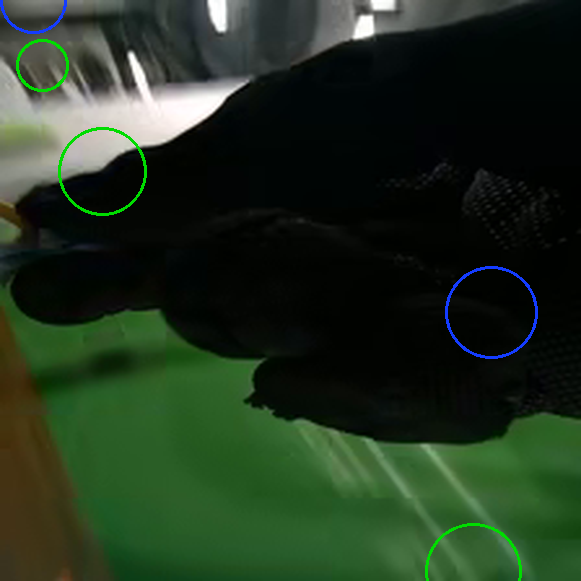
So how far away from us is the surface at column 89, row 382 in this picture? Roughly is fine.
approx. 0.37 metres

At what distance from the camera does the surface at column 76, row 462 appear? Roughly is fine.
approx. 0.33 metres

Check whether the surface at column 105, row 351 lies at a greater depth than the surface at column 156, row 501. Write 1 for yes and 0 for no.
1

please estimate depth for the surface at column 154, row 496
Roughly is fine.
approx. 0.32 metres

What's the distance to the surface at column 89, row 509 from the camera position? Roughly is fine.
approx. 0.31 metres

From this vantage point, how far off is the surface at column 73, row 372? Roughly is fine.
approx. 0.38 metres

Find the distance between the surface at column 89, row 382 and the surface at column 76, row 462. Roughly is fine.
approx. 0.09 metres

